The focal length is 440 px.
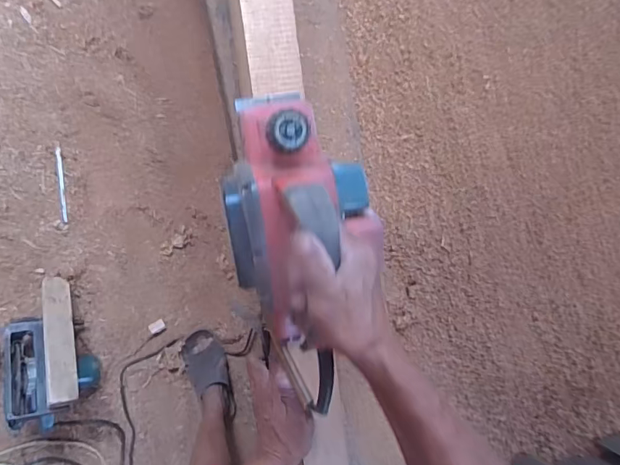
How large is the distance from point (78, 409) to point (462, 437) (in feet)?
3.650

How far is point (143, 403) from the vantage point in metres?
1.212

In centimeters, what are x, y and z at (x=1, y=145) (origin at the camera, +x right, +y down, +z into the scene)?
(-81.6, -22.9, 111.3)

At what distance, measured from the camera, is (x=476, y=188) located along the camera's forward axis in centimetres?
77.6

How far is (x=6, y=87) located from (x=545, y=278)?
1.323 metres

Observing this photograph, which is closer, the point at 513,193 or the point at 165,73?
the point at 513,193

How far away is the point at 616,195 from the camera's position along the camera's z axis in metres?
0.733

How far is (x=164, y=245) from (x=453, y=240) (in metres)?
0.784

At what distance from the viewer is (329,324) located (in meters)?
0.362

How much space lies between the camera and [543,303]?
2.678 ft

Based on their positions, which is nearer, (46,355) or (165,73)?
(46,355)

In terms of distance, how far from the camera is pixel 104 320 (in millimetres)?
1181

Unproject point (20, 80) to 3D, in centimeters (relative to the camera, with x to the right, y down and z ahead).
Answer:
(-76.1, -39.9, 110.9)

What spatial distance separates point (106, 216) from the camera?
1.173m

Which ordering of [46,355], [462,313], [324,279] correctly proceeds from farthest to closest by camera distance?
[46,355], [462,313], [324,279]

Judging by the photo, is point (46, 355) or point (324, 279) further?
point (46, 355)

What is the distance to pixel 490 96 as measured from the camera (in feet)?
2.488

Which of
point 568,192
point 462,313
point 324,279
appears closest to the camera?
point 324,279

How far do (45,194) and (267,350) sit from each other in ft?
2.932

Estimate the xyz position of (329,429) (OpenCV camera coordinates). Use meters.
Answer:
(0.024, 0.247, 0.559)

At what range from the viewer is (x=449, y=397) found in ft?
3.390

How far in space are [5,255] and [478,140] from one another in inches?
45.81

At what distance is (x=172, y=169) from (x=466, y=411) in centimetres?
97.6
